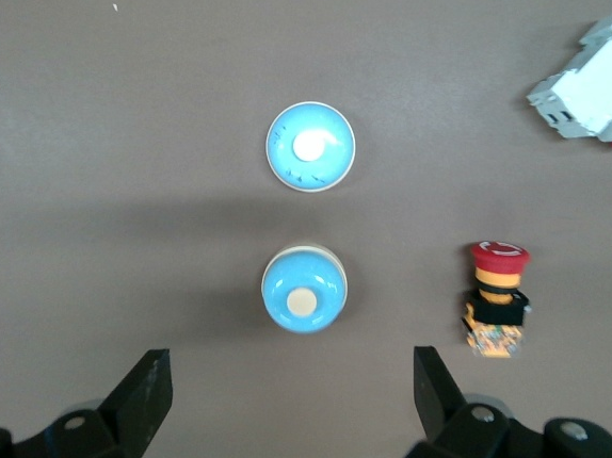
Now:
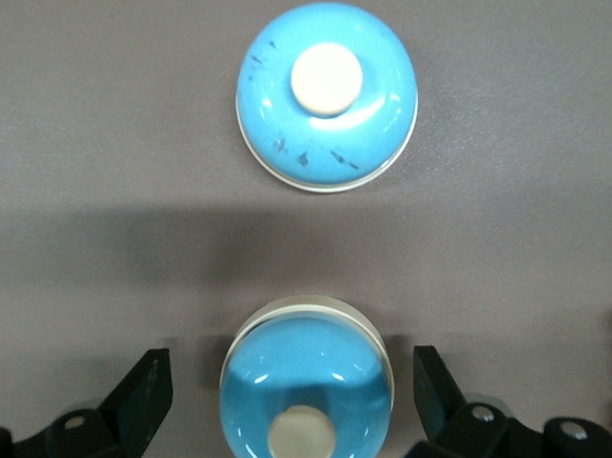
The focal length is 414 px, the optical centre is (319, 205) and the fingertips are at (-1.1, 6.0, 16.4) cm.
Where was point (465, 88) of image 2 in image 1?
[381, 136]
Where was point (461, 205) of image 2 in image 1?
[380, 195]
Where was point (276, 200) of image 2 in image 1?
[287, 195]
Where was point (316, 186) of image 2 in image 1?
[307, 189]
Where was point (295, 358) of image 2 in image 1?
[298, 271]
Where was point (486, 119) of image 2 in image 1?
[393, 152]
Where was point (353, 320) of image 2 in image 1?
[326, 253]
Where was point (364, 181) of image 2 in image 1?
[330, 186]
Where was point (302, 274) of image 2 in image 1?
[301, 232]
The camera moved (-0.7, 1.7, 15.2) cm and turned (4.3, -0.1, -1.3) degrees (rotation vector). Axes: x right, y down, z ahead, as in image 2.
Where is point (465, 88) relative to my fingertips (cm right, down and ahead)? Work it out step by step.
In image 1: (381, 136)
Lens distortion: small
With the camera's turn undone = (381, 136) rotated by (-4.3, 0.1, 1.3) degrees = (382, 169)
Parallax in x = 382 - 465 = -83 px
Pixels from centre = 382 - 319 = 63 px
Depth = (focal length * move right - pixels from centre * move ahead) / parallax = (414 * (-0.7) - 63 * 15.2) / (-83) = (-289.8 - 957.6) / (-83) = -1247.4 / (-83) = 15.0 cm
Right of the camera = (x - centre x) * depth / focal length = (465 - 319) * 15.0 / 414 = 5.3 cm
Down from the camera = (y - centre y) * depth / focal length = (88 - 205) * 15.0 / 414 = -4.2 cm
From the fingertips = (right, down, depth) - fingertips = (5.3, -4.2, 15.0) - (-1.1, 6.0, 16.4) = (6.4, -10.2, -1.4) cm
Between the fingers? no
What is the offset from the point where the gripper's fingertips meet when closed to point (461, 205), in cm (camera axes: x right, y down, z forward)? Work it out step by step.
In image 1: (380, 195)
Lens distortion: small
With the camera's turn undone = (380, 195) rotated by (-4.3, 0.1, 1.3) degrees = (381, 227)
Parallax in x = 381 - 461 = -80 px
Pixels from centre = 381 - 319 = 62 px
Depth = (focal length * move right - pixels from centre * move ahead) / parallax = (414 * (-0.7) - 62 * 15.2) / (-80) = (-289.8 - 942.4) / (-80) = -1232.2 / (-80) = 15.4 cm
Right of the camera = (x - centre x) * depth / focal length = (461 - 319) * 15.4 / 414 = 5.3 cm
Down from the camera = (y - centre y) * depth / focal length = (205 - 205) * 15.4 / 414 = 0.0 cm
From the fingertips = (right, down, depth) - fingertips = (5.3, 0.0, 15.4) - (-1.1, 6.0, 16.4) = (6.4, -6.0, -1.0) cm
Between the fingers? no
